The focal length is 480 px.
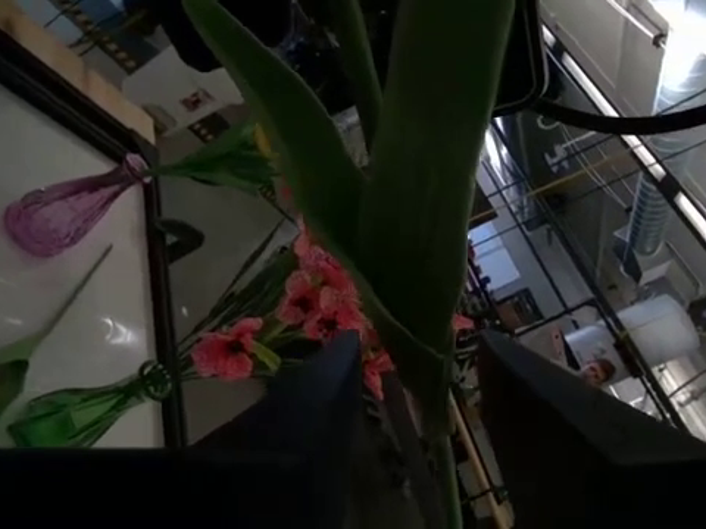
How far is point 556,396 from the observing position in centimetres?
7.1

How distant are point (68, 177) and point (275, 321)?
504mm

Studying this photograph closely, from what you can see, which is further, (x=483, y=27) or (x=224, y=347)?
(x=224, y=347)

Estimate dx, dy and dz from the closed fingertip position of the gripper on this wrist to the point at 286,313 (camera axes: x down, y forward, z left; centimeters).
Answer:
(0.6, 14.1, 5.0)

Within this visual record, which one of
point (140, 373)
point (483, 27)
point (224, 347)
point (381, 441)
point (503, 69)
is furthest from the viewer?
point (381, 441)

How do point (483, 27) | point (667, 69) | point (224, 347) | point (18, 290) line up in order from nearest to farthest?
point (483, 27) → point (224, 347) → point (18, 290) → point (667, 69)

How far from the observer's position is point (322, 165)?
0.089 meters

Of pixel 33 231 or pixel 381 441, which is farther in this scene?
pixel 381 441

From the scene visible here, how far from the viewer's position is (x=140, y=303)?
630mm

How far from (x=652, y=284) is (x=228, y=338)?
426.8cm

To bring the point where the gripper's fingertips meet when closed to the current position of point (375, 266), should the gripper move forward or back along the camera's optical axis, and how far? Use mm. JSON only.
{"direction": "back", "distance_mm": 20}

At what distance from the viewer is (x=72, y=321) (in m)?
0.519

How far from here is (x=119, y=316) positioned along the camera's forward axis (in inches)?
23.13

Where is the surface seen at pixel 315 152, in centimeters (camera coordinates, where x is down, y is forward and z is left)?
(-2.1, 8.9, 0.7)

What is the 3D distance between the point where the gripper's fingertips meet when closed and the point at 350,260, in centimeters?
3.1

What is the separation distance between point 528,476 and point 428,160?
5.5 centimetres

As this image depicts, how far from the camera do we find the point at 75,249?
0.571 m

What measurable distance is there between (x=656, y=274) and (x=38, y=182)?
4.186m

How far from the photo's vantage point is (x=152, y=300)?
25.78 inches

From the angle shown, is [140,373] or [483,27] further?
[140,373]

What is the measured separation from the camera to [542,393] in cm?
7.2

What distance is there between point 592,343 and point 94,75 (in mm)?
3734

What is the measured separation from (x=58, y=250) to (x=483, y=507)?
2442 millimetres

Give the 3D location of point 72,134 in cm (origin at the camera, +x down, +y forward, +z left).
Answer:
(-17.6, 65.9, 37.8)

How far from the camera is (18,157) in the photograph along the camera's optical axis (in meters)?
0.552

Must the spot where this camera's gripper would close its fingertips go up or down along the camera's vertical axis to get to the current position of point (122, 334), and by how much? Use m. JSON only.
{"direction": "down", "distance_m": 0.064}

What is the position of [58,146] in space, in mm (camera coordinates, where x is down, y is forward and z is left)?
(-151, 621, 375)
